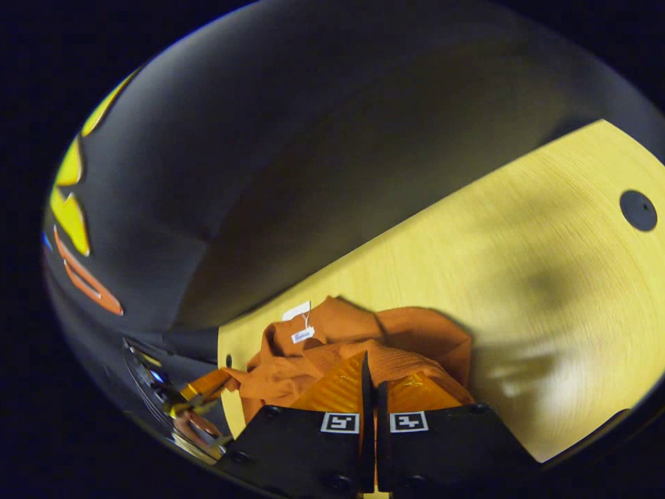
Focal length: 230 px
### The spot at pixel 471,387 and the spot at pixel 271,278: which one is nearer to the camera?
the spot at pixel 471,387

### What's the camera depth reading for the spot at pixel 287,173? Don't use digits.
one hundred sixty-seven millimetres

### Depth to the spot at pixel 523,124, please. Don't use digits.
one hundred twenty-eight millimetres

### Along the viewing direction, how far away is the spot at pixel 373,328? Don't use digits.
two hundred twenty-five millimetres

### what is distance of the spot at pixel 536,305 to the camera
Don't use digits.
one hundred twenty-three millimetres

